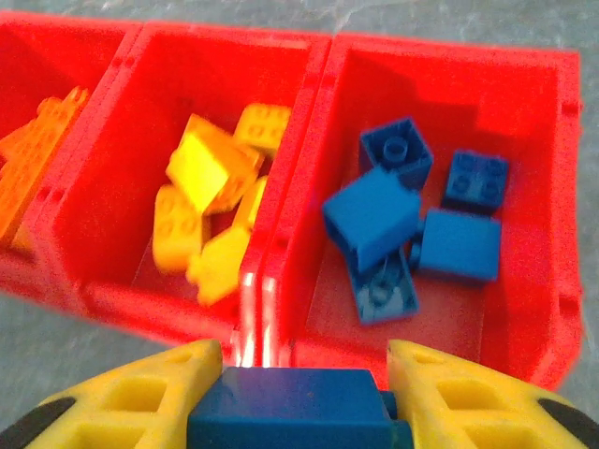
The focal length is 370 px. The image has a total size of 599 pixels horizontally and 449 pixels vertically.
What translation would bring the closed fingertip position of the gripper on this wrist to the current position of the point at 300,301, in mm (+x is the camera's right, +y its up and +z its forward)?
(-2, -7, 99)

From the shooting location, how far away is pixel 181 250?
0.749 feet

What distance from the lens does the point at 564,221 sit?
14.5 cm

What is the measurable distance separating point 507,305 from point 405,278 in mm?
50

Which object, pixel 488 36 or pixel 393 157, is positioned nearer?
pixel 393 157

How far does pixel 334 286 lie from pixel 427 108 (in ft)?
0.40

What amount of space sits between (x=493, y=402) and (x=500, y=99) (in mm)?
176

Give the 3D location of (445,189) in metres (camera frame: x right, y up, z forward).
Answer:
(0.086, 0.019, 0.221)

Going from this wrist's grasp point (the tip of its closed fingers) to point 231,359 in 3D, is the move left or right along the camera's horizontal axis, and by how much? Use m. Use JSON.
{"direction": "left", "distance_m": 0.037}

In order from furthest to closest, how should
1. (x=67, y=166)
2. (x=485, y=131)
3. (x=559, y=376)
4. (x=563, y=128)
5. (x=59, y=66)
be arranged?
(x=59, y=66)
(x=485, y=131)
(x=67, y=166)
(x=563, y=128)
(x=559, y=376)

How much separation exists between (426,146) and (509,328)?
101 mm

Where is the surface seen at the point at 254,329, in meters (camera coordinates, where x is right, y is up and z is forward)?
(-0.023, -0.050, 0.169)

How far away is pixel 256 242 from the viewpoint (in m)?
0.16

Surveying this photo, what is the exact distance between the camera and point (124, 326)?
204 mm

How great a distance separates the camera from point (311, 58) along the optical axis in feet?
0.64

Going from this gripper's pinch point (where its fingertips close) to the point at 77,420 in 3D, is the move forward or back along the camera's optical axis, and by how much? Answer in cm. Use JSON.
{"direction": "back", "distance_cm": 3.6}

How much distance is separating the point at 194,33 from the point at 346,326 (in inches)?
7.71

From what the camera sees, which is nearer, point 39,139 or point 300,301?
point 300,301

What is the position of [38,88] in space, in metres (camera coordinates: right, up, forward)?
(-0.199, 0.100, 0.273)

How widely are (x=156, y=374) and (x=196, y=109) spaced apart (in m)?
0.24

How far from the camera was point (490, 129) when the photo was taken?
21.8 centimetres

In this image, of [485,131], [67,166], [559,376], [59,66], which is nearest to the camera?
[559,376]

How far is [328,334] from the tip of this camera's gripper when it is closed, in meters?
0.12

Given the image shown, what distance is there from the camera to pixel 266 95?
0.25m

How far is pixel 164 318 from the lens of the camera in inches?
7.61

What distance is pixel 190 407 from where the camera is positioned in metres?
0.07

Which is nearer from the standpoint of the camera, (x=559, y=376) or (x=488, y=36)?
(x=559, y=376)
